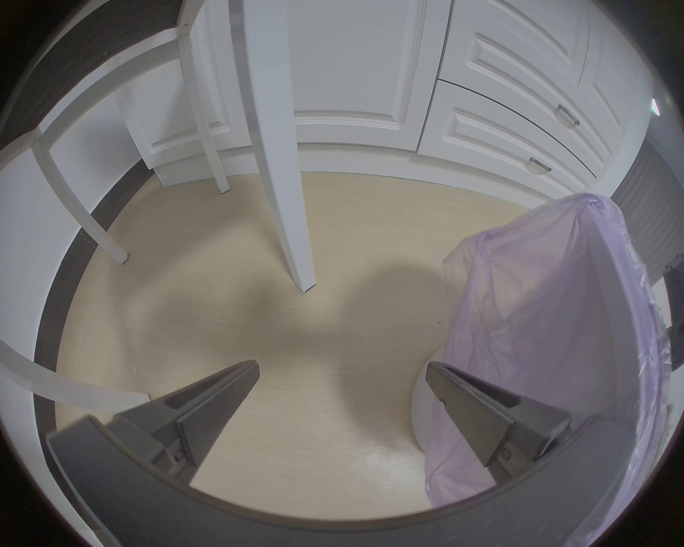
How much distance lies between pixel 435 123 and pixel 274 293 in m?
0.488

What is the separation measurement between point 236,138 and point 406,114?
40.1 cm

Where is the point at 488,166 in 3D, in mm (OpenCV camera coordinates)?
(402, -296, 375)

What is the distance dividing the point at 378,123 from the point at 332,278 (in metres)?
0.357

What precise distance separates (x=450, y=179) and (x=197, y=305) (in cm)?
66.5

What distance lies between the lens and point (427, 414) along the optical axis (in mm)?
184

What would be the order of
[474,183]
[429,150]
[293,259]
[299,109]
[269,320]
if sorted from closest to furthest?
[293,259]
[269,320]
[299,109]
[429,150]
[474,183]

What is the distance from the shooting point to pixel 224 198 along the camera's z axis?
0.399 m

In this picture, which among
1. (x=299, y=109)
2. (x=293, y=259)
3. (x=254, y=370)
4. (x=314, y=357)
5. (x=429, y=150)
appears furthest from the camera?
(x=429, y=150)

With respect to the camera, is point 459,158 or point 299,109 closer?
point 299,109

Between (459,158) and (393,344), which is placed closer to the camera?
(393,344)

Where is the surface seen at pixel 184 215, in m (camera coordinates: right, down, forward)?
(-0.397, -0.149, 0.368)

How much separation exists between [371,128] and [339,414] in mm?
525

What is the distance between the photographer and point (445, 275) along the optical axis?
305 millimetres

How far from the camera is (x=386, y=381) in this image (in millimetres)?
215

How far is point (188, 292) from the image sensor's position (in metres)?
0.265

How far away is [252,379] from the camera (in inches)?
3.41

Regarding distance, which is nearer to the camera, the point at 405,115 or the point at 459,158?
the point at 405,115

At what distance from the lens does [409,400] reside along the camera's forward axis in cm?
20.2

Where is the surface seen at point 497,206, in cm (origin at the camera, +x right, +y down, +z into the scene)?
(48.6, -21.2, 44.5)

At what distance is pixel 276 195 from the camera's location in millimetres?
132

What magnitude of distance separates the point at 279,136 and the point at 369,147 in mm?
384

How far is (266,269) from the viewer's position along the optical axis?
0.295 m
